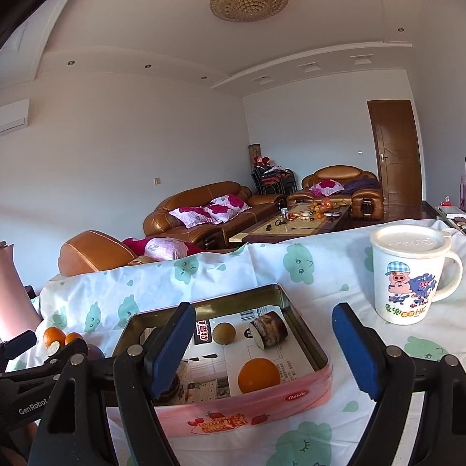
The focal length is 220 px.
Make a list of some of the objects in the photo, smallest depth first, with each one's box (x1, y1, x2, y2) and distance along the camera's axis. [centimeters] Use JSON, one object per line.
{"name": "pink metal tin box", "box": [114, 284, 332, 437], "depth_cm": 12.0}
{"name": "orange fruit", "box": [237, 358, 280, 394], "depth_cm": 16.0}
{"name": "white cartoon mug", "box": [371, 225, 463, 325], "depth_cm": 17.6}
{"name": "brown cylindrical food piece", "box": [249, 311, 288, 350], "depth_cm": 22.0}
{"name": "small green round fruit", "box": [212, 322, 236, 345], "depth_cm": 23.5}
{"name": "brown leather sofa", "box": [58, 230, 157, 277], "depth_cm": 101.3}
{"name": "wooden coffee table", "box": [229, 203, 351, 243], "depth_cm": 180.1}
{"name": "pink floral pillow", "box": [169, 207, 221, 228], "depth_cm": 239.2}
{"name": "brown leather sofa", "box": [143, 181, 285, 249], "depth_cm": 239.3}
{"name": "pink floral pillow", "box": [203, 204, 239, 223], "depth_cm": 274.5}
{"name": "brown leather sofa", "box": [287, 165, 384, 219], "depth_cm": 295.0}
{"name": "pink floral pillow", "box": [211, 194, 250, 213], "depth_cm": 312.4}
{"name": "brown wooden door", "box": [368, 100, 422, 206], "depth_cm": 317.9}
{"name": "pink floral pillow", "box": [309, 180, 344, 197], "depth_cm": 338.2}

